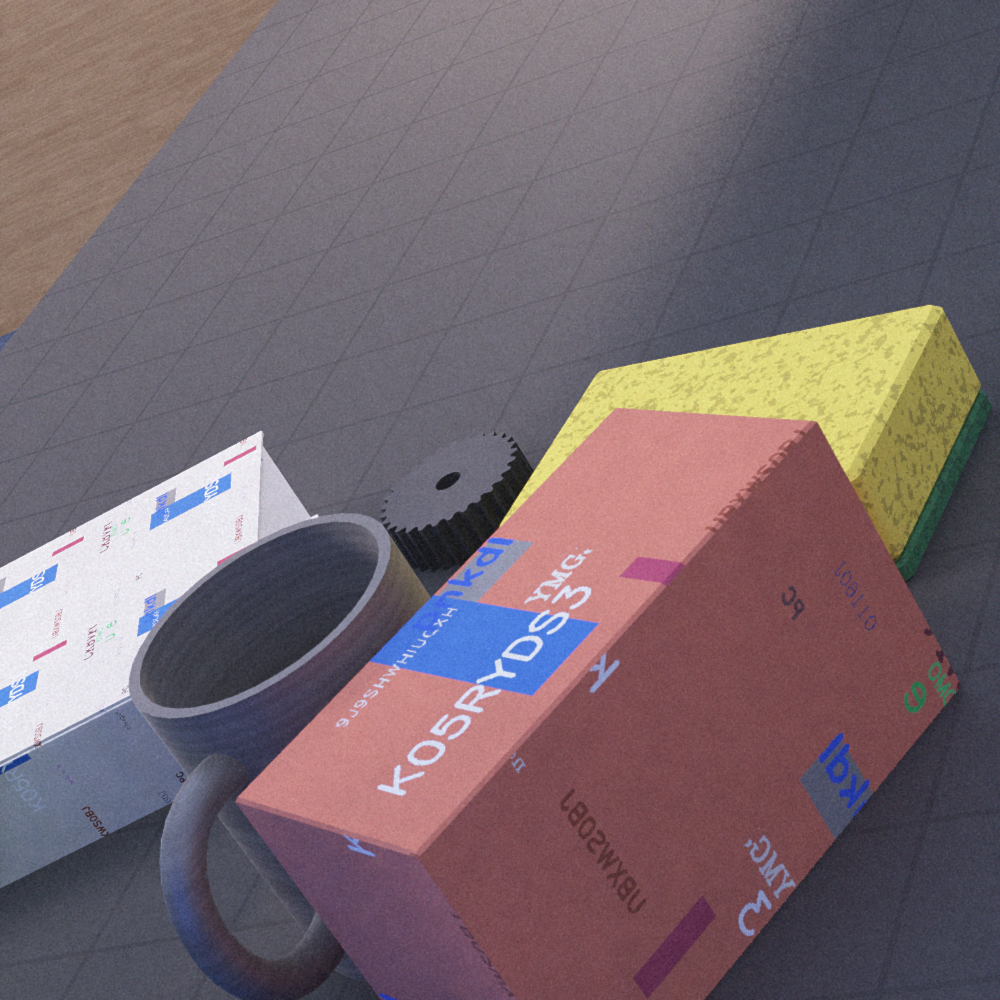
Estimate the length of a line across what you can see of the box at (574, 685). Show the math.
Actual span ≈ 9.8 cm
Edges: (457, 572), (789, 895)
Span in the image = √((789 − 457)² + (895 − 572)²) = 463 px
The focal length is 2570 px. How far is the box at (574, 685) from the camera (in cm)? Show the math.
Distance = focal length × actual span / span in the image = 2570 × 9.8 / 463 = 54.4 cm
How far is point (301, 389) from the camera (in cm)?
89.0
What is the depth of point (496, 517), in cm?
72.7
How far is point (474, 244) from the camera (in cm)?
91.7
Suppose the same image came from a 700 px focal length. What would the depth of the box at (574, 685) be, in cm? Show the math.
Distance = focal length × actual span / span in the image = 700 × 9.8 / 463 = 14.8 cm
